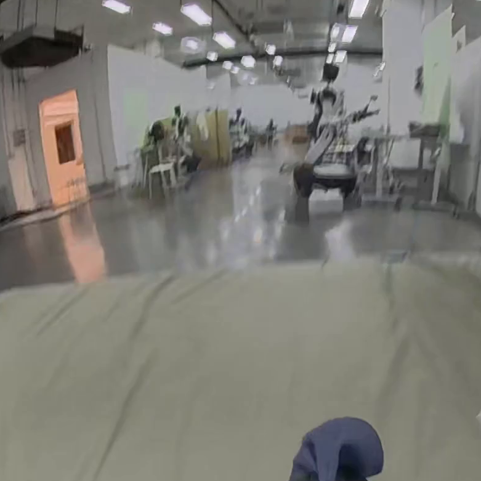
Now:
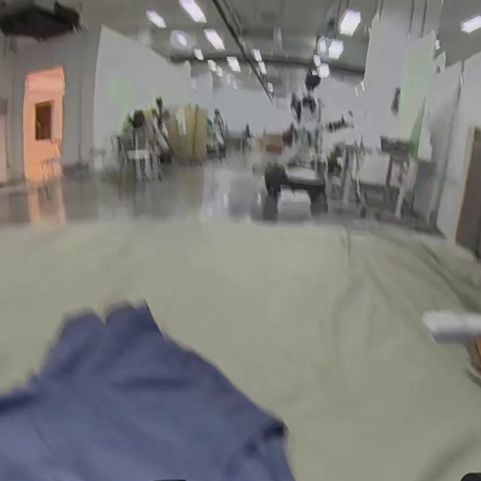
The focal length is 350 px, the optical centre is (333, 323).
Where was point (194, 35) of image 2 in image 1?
[204, 38]
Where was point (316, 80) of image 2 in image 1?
[334, 70]
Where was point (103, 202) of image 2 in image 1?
[133, 218]
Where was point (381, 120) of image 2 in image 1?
[406, 102]
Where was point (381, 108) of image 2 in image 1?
[405, 90]
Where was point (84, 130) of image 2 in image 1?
[105, 149]
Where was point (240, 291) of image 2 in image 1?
[267, 385]
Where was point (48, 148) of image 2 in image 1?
[73, 169]
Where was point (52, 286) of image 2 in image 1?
[65, 388]
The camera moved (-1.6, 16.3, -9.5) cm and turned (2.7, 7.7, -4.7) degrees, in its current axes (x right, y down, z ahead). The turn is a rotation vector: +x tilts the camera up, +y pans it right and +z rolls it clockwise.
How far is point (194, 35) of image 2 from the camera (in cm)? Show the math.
Match in image 1: (204, 38)
Lens distortion: too large to triangulate
Depth by eye ~ 503.6 cm
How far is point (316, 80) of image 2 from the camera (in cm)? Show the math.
Match in image 1: (334, 70)
Lens distortion: too large to triangulate
Depth by eye ~ 338.8 cm
